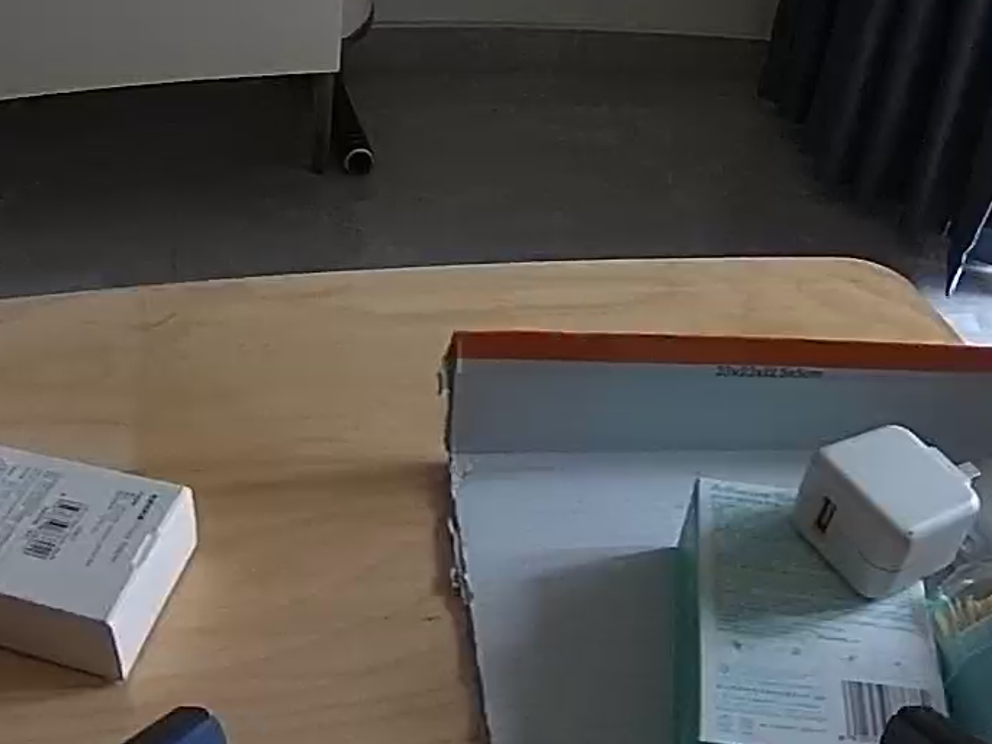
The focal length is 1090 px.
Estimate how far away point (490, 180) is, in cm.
135.6
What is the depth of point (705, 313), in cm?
46.1
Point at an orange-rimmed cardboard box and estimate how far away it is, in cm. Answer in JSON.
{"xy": [737, 348], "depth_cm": 36.0}
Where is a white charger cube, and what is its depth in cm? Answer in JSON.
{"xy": [879, 505], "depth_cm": 28.3}
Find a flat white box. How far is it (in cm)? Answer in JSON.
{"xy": [47, 556], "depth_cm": 27.8}
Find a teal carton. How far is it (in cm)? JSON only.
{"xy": [780, 643], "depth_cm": 28.0}
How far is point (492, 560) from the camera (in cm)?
33.1
